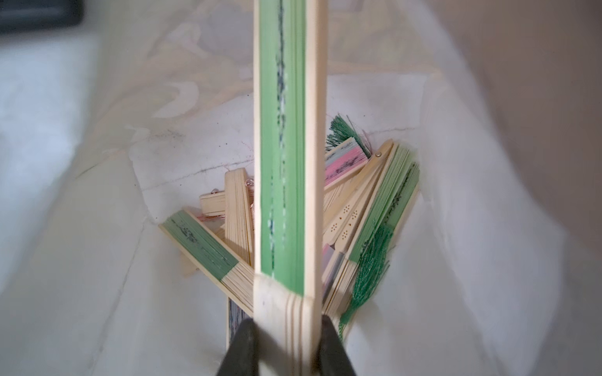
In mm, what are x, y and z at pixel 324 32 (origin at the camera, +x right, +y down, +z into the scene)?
(6, -39, 70)

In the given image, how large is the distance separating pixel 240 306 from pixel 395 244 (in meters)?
0.142

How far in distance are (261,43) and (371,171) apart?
0.549 ft

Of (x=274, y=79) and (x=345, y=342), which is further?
(x=345, y=342)

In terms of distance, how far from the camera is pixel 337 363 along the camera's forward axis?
0.073 metres

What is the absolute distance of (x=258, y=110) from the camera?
0.079 metres

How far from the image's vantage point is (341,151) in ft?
0.737

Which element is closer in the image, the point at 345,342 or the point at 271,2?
the point at 271,2

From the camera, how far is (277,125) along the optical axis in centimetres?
7.7

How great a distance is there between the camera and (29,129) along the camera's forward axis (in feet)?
0.216

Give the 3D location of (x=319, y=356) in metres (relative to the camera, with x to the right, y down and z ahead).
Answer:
(0.005, 0.047, 0.079)

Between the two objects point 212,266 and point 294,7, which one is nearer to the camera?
point 294,7

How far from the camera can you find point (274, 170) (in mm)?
78

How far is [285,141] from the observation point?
0.076 meters

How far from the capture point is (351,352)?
22.2cm

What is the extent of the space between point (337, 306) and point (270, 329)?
0.150 m

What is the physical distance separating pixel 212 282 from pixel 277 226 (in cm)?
19.2

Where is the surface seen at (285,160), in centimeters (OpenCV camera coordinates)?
(-0.5, -0.7, 7.6)

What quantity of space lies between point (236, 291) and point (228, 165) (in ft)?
0.359

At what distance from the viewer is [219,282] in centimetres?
22.0

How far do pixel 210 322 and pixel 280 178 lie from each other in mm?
204
